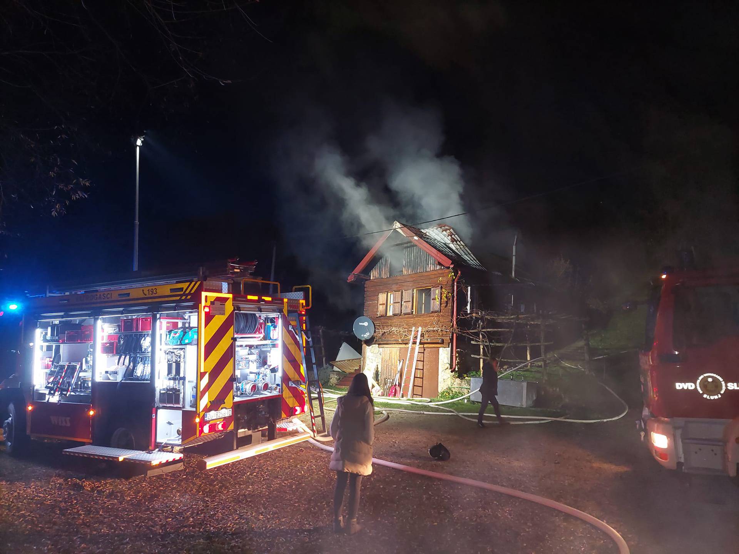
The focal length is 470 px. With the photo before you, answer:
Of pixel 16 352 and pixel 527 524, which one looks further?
pixel 16 352

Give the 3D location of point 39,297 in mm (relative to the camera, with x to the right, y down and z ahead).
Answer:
(-6159, 384, 8758)

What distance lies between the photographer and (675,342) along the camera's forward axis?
569 centimetres

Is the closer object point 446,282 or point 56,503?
point 56,503

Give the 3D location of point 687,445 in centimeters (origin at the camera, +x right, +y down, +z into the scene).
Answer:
(369, 196, 545)

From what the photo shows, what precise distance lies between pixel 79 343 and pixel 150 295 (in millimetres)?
2491

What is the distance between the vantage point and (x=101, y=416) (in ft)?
24.6

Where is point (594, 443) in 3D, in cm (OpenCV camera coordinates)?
(449, 331, 934)

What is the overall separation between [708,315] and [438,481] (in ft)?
13.4

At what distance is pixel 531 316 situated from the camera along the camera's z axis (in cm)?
1683

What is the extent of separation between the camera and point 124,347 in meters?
7.89

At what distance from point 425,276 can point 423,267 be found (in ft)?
1.66

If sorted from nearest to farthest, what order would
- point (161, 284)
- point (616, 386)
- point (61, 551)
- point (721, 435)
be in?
point (61, 551) < point (721, 435) < point (161, 284) < point (616, 386)

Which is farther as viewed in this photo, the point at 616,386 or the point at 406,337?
the point at 406,337

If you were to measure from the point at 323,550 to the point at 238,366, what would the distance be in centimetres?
401

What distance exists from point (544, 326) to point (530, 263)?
1506cm

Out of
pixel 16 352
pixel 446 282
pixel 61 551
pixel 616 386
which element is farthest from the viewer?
pixel 446 282

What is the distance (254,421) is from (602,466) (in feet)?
18.6

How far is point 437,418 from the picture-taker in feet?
42.3

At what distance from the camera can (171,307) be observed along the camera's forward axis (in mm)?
6945

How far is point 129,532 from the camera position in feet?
16.3

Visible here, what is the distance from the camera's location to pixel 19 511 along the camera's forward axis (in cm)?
558

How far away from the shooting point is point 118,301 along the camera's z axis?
7590 millimetres
